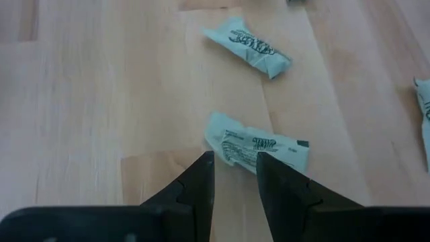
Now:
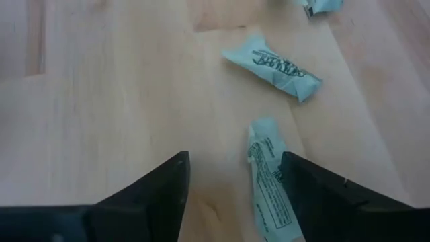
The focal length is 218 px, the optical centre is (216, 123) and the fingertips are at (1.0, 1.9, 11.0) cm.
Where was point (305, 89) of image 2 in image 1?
[275, 67]
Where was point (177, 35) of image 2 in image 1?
[163, 12]
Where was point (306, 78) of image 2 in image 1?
[276, 57]
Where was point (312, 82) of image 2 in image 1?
[282, 60]
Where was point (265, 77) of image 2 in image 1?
[239, 54]
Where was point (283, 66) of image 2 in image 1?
[256, 45]
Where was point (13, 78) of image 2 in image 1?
[9, 42]
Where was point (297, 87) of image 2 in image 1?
[268, 65]
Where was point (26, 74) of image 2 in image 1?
[19, 39]
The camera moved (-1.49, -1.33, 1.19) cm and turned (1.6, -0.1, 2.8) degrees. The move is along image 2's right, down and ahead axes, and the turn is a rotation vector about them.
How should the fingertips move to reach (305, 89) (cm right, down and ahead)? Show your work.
Match in image 1: (275, 67)
Lens distortion: small
Without the rotation = (275, 67) rotated by (-1.6, 0.1, -2.8) degrees = (272, 71)
Disparity in x = 272 − 305 = -33 px
Pixels from centre = 272 − 216 = 56 px
Depth = (focal length × move right − pixels from centre × move ahead) ÷ disparity = (218 × (-1.49) − 56 × 1.19) ÷ (-33) = (-324.82 − 66.64) ÷ (-33) = -391.46 ÷ (-33) = 11.9 cm
Right of the camera = (x − centre x) × depth ÷ focal length = (305 − 216) × 11.9 ÷ 218 = 4.9 cm
Down from the camera = (y − centre y) × depth ÷ focal length = (89 − 123) × 11.9 ÷ 218 = -1.9 cm
From the fingertips = (right, down, depth) − fingertips = (4.9, -1.9, 11.9) − (1.0, 1.9, 11.0) = (3.9, -3.8, 0.9) cm
Is that point where the fingertips would close? no
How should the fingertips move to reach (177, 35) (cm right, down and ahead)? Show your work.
Match in image 1: (163, 12)
Lens distortion: small
Without the rotation = (163, 12) rotated by (-1.6, 0.1, -2.8) degrees = (159, 22)
Disparity in x = 159 − 177 = -18 px
Pixels from centre = 159 − 216 = -57 px
Depth = (focal length × move right − pixels from centre × move ahead) ÷ disparity = (218 × (-1.49) − (-57) × 1.19) ÷ (-18) = (-324.82 − (-67.83)) ÷ (-18) = -256.99 ÷ (-18) = 14.3 cm
Right of the camera = (x − centre x) × depth ÷ focal length = (177 − 216) × 14.3 ÷ 218 = -2.6 cm
Down from the camera = (y − centre y) × depth ÷ focal length = (35 − 123) × 14.3 ÷ 218 = -5.8 cm
From the fingertips = (right, down, depth) − fingertips = (-2.6, -5.8, 14.3) − (1.0, 1.9, 11.0) = (-3.6, -7.7, 3.3) cm
Is that point where the fingertips would close? no
